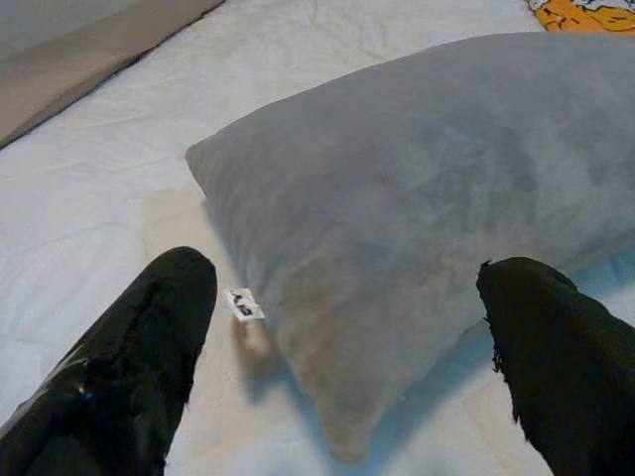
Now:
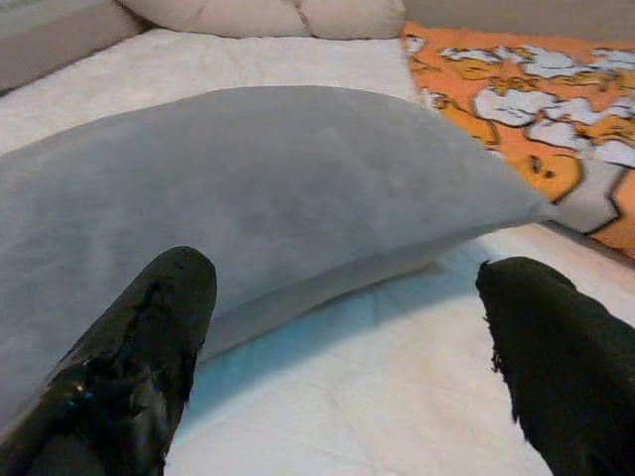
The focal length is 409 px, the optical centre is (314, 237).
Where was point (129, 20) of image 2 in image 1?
out of view
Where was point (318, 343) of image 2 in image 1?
hidden
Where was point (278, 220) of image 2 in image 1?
[617, 170]
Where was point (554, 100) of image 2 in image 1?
out of view
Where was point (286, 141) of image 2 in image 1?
[605, 87]
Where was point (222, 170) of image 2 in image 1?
[560, 117]
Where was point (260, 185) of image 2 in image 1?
[598, 133]
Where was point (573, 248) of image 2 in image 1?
out of view
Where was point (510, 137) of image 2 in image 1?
out of view
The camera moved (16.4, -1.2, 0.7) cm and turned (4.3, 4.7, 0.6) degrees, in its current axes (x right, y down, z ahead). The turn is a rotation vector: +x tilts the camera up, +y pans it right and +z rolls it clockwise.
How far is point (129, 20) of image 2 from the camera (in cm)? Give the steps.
Match in image 1: out of view, so can't triangulate
Depth by eye ≈ 100.5 cm
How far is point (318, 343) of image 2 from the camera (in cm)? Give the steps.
Match in image 1: hidden, so can't triangulate
Depth by eye ≈ 31.3 cm
